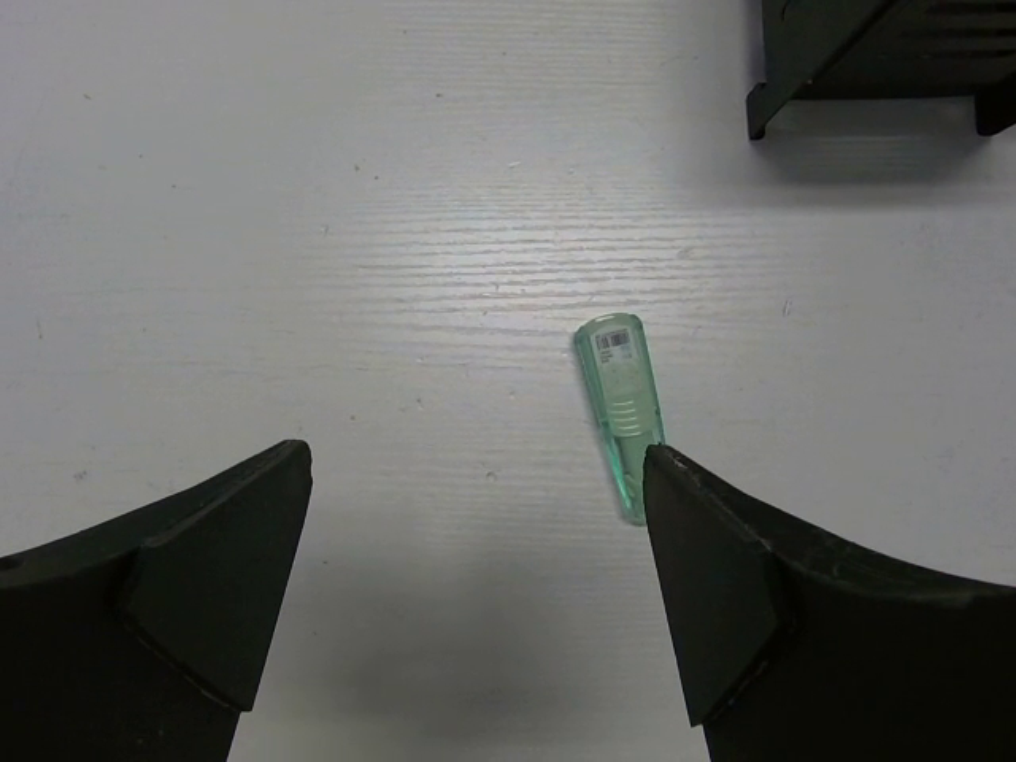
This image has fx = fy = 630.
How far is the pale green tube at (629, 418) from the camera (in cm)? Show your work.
Actual size ≈ 2.5 cm
Opposite edges: (599, 427), (658, 410)
Size in the image = √((658 − 599)² + (427 − 410)²) = 61 px
Distance = focal length × actual size ÷ size in the image = 630 × 2.5 ÷ 61 = 25.8 cm
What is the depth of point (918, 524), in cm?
25.9
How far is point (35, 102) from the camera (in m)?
0.26
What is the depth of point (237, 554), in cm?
11.0
